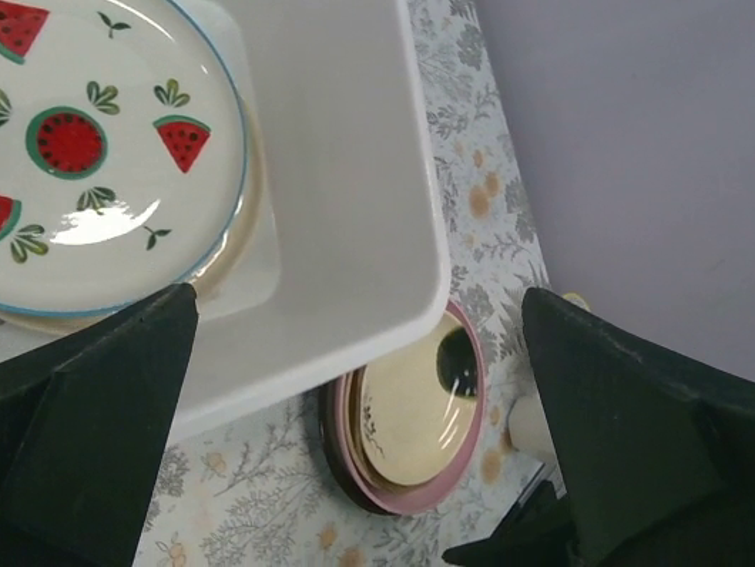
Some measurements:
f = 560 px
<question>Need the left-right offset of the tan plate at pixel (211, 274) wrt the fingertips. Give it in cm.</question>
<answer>Left by 10.0 centimeters.</answer>
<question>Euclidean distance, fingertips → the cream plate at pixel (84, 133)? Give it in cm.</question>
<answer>~24.8 centimeters.</answer>
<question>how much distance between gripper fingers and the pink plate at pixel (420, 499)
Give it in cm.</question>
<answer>~41.3 centimeters.</answer>
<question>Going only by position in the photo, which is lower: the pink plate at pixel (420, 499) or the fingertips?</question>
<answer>The pink plate at pixel (420, 499).</answer>
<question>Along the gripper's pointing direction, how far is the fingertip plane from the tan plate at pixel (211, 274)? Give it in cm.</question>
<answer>~13.2 centimeters.</answer>
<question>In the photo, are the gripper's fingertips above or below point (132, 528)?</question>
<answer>Above.</answer>
